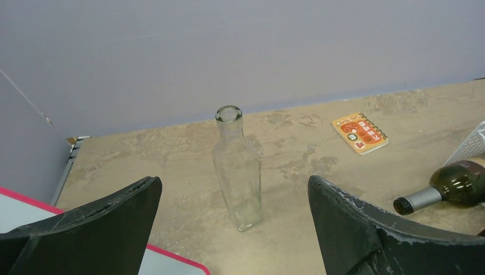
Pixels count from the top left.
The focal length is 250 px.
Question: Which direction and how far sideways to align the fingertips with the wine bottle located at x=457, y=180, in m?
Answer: 0.352m right

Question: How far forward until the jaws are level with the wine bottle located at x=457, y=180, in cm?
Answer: approximately 13.6cm

